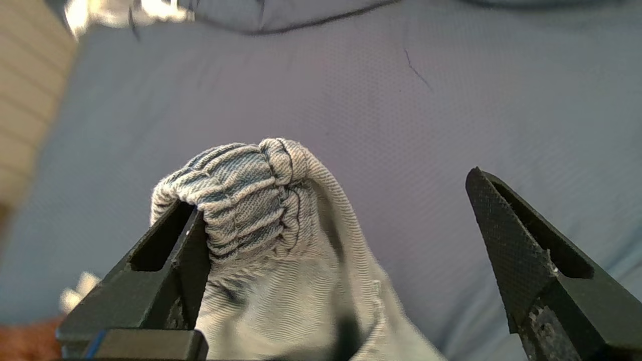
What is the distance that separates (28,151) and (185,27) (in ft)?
1.31

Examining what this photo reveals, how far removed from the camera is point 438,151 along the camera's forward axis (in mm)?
463

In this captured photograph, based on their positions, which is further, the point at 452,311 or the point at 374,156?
the point at 374,156

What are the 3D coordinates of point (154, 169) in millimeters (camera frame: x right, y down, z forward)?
(-278, -18, 535)

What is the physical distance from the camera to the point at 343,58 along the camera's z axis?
22.75 inches

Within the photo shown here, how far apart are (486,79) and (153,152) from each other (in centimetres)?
55.8

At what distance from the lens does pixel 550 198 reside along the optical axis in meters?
0.40

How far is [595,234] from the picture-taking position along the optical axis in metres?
0.37

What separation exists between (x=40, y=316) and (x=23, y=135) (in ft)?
1.23

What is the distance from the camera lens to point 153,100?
0.62m

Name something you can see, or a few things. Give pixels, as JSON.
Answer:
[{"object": "elastic waistband", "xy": [240, 190]}]

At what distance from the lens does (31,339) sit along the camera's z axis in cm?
39.5

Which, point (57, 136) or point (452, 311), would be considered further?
point (57, 136)

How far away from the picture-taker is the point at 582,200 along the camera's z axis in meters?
0.40

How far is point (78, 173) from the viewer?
1.843ft

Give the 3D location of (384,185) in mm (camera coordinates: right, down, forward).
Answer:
(88, 8, 453)

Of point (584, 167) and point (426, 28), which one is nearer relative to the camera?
point (584, 167)

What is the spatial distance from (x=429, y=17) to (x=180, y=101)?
480 millimetres
